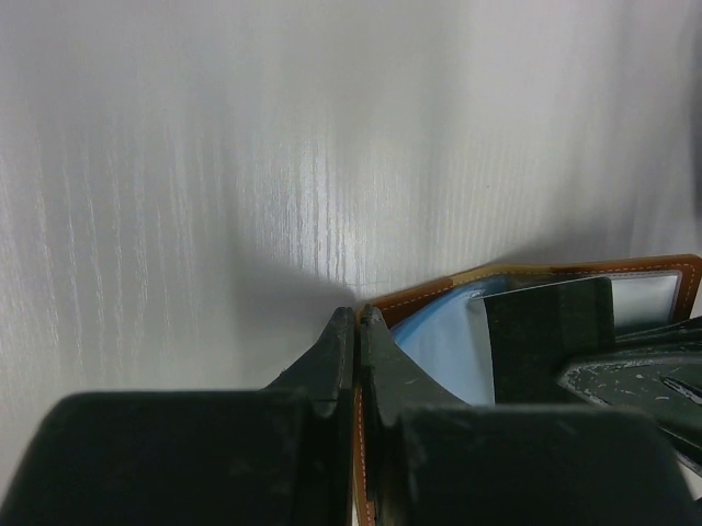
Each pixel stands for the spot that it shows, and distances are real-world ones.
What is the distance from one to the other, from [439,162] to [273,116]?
2.41 inches

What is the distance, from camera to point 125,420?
1.29 inches

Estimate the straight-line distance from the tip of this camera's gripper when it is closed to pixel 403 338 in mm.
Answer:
20

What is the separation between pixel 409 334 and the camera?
15.8 centimetres

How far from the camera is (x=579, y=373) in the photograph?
0.552ft

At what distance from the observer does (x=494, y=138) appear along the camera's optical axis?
16.1 cm

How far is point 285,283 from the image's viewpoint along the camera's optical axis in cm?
13.9

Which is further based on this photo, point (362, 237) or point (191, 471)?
point (362, 237)

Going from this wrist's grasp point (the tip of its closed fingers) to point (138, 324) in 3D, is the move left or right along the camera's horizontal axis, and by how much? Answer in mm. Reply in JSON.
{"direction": "left", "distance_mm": 63}

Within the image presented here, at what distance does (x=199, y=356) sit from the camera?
0.132 meters

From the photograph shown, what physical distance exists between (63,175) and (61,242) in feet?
0.056

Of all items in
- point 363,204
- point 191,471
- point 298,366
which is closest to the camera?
point 191,471

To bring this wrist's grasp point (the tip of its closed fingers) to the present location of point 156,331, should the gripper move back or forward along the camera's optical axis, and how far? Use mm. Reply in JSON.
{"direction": "back", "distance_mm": 25}

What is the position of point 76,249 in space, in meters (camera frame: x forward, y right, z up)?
(0.111, -0.073, 0.004)

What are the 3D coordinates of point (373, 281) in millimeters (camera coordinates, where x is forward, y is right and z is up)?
(153, 6, -6)

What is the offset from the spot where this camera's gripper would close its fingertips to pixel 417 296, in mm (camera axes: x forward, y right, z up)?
(11, 22, 7)

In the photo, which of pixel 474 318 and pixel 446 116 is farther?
pixel 474 318

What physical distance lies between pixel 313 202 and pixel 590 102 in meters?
0.129

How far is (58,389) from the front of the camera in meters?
0.117

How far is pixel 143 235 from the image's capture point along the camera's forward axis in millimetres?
117

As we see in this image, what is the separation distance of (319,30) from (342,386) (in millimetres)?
101

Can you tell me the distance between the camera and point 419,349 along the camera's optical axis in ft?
0.529

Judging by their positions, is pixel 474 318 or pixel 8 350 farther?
pixel 474 318

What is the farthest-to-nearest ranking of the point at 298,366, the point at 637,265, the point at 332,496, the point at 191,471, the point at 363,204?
the point at 637,265
the point at 363,204
the point at 298,366
the point at 332,496
the point at 191,471

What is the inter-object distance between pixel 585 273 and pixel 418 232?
0.252 ft

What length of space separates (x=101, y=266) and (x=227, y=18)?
0.075 meters

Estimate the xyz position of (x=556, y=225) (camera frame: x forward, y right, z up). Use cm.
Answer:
(18.7, 8.8, 1.7)
